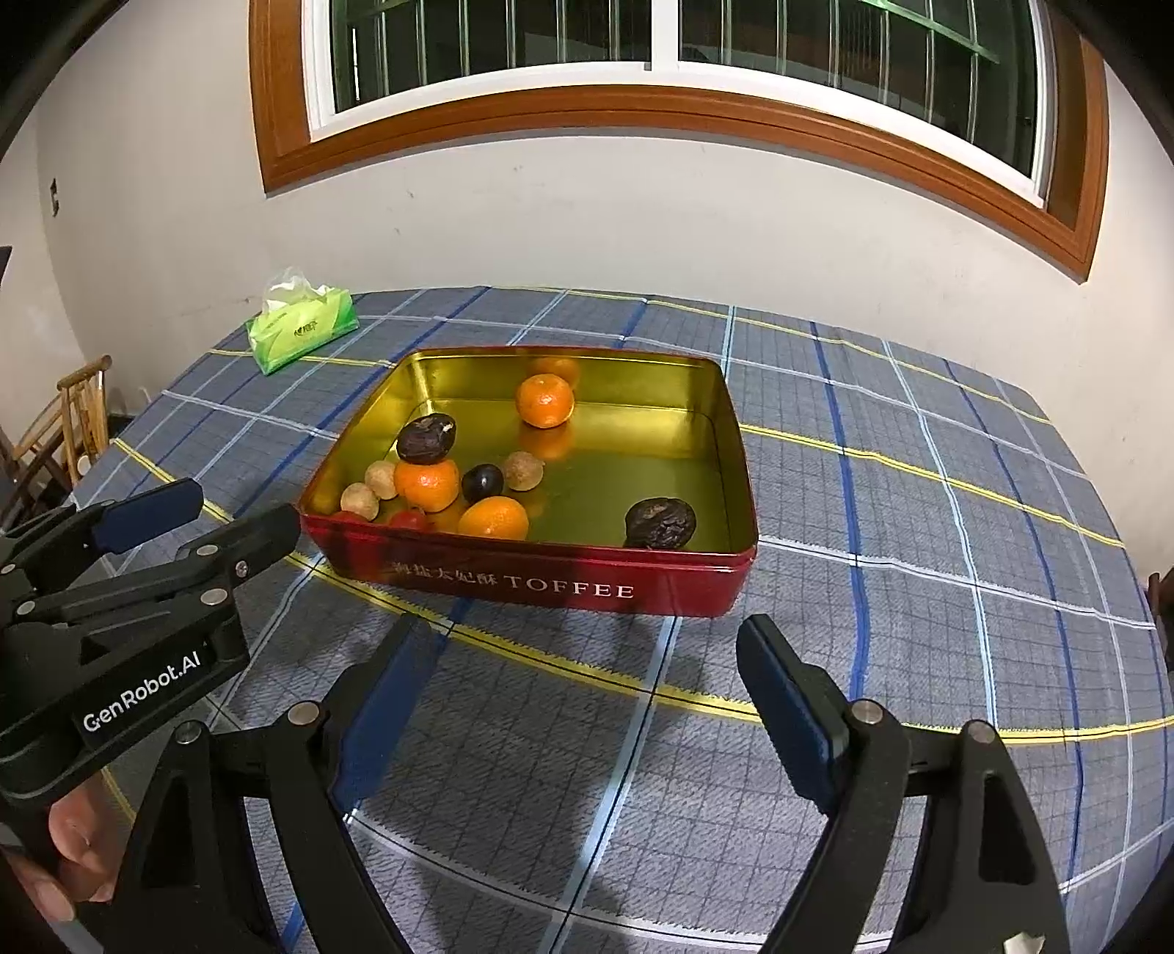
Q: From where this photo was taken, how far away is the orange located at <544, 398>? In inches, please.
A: approx. 12.2 inches
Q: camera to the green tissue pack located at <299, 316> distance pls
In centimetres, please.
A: approx. 41.8 centimetres
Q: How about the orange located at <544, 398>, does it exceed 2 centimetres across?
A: yes
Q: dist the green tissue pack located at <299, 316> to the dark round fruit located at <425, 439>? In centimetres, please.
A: approx. 35.1 centimetres
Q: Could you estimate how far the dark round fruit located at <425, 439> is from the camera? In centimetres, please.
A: approx. 23.7 centimetres
